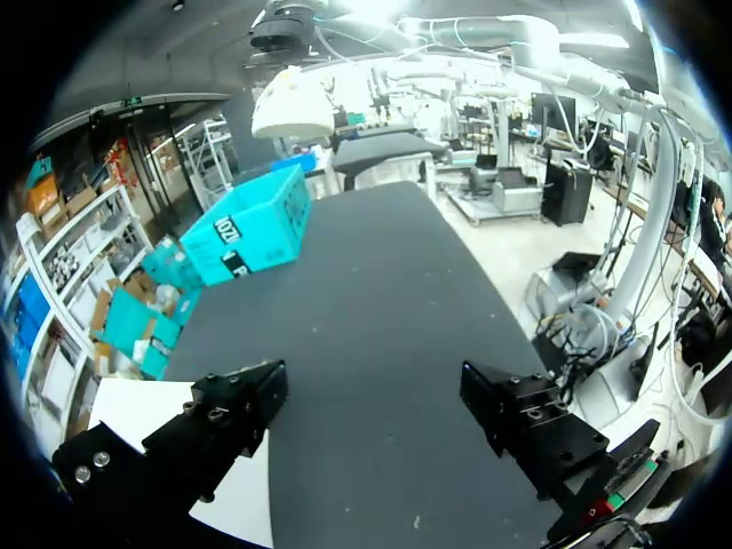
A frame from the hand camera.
<question>If you stretched a string from point <257, 350> straight to point <408, 82>, how long would it be, in inches? Digits only.</question>
<answer>93.0</answer>
<question>From where this photo was taken, how far away is point <408, 82>, in inches? Digits only.</question>
<answer>64.5</answer>
<question>At what distance from the camera does point <488, 173> appear, in inches? Digits only.</question>
<answer>79.3</answer>
<question>How far would I have to move to get from point <299, 414> to point <428, 460> in a straight line, in inches? Digits only.</question>
<answer>6.8</answer>
<question>Are the camera and point <189, 394> separated by more than 6.7 inches?</question>
<answer>Yes</answer>
<question>Tell me how far into the scene point <398, 360> sits, measured from the camera. [inches] Digits only.</question>
<answer>12.4</answer>
<question>Is it point <299, 414> or point <428, 460> that's closer to the camera?</question>
<answer>point <428, 460></answer>
<question>what is distance of point <257, 350> to the camera
[inches] Digits only.</question>
<answer>14.5</answer>
